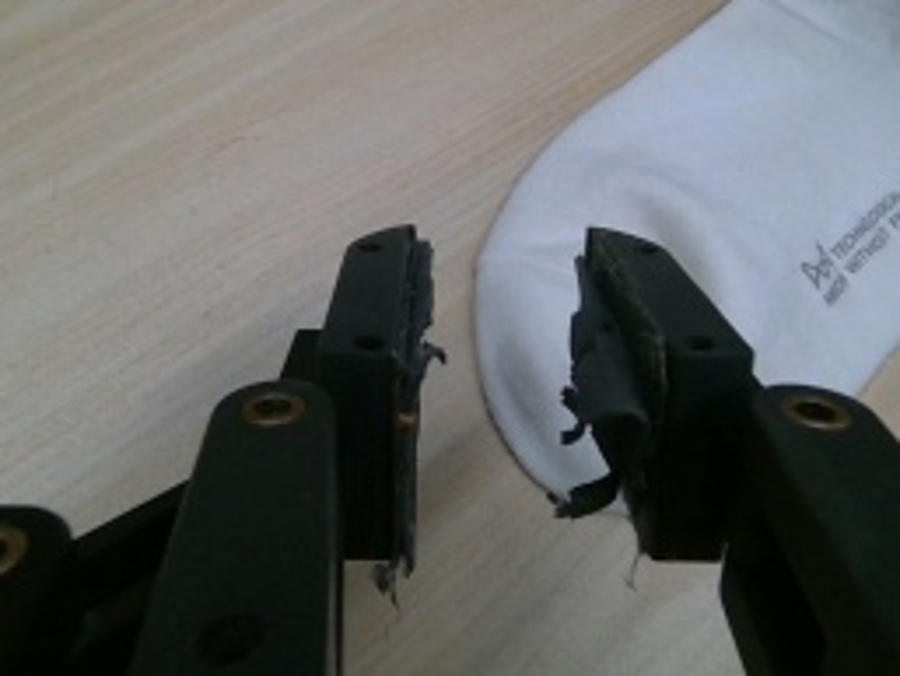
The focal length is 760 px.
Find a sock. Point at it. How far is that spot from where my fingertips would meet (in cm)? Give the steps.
Where the fingertips would meet: pixel (502, 306), depth: about 11.4 cm
Sock: pixel (817, 152), depth: about 17.8 cm
Forward = object depth - fingertip depth = 17.8 - 11.4 = 6.4 cm
Right of the fingertips: about 7.9 cm
Down from the fingertips: about -3.2 cm
Distance = sqrt(forward^2 + right^2 + down^2) = sqrt(6.4^2 + 7.9^2 + (-3.2)^2) = 10.7 cm
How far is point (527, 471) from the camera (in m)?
0.131
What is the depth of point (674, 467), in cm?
7.1
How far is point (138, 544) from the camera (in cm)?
6.9
